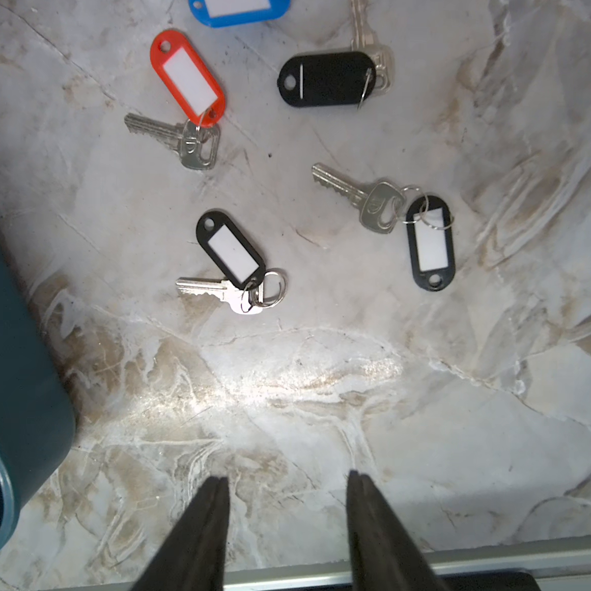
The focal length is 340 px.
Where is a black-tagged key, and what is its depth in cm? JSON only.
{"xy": [321, 80], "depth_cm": 17.1}
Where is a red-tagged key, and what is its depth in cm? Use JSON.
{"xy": [175, 61], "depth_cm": 17.6}
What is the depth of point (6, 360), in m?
0.181
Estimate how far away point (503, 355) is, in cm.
19.7
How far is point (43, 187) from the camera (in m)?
0.199
